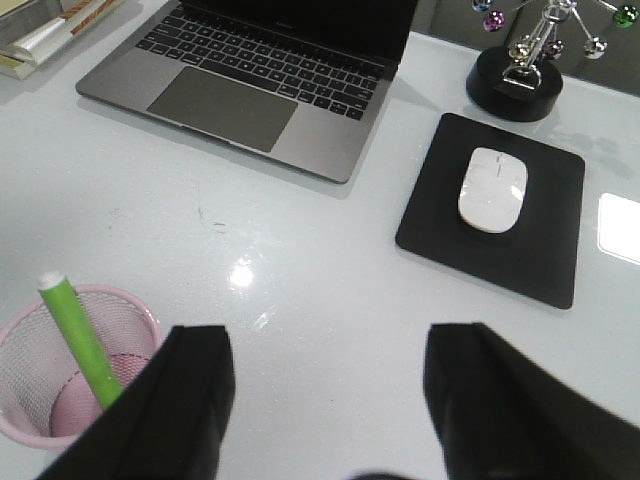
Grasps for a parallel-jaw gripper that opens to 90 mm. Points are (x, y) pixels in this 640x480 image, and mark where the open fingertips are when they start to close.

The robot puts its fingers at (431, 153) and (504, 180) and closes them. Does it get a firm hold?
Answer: No

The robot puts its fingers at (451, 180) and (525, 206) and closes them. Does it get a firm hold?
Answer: Yes

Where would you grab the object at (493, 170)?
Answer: [[449, 182], [526, 209]]

